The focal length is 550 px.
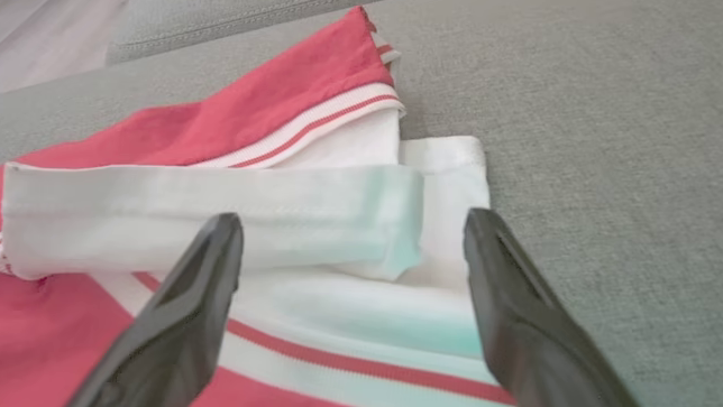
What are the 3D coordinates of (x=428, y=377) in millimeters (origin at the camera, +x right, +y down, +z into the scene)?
(17, 44, 140)

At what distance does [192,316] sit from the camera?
3.22 inches

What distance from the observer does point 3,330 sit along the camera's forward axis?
0.175 metres

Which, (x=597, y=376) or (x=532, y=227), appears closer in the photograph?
(x=597, y=376)

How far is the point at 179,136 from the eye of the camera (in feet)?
0.758

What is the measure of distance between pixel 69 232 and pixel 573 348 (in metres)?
0.147

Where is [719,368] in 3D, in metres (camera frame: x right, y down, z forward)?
(0.090, 0.042, 0.142)

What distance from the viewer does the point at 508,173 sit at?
0.205 m

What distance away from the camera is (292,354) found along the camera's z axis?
151 mm

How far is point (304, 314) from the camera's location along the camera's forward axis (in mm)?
155

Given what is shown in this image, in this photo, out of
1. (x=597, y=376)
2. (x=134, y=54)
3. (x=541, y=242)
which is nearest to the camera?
(x=597, y=376)

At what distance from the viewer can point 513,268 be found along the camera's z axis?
3.65 inches

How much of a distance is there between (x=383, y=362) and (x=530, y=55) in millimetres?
182

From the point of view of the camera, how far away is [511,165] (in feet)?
0.681

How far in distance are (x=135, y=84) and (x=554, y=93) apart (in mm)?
248

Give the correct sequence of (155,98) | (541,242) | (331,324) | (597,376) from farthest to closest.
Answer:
(155,98)
(541,242)
(331,324)
(597,376)

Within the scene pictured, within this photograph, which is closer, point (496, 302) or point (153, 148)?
point (496, 302)

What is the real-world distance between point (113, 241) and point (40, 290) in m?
0.045

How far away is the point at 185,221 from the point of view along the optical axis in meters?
0.162

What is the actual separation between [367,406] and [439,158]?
0.325 ft

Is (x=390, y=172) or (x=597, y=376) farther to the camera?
(x=390, y=172)

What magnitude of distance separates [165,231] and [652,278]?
0.470 ft

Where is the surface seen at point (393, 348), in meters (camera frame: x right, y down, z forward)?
(0.008, 0.037, 0.144)
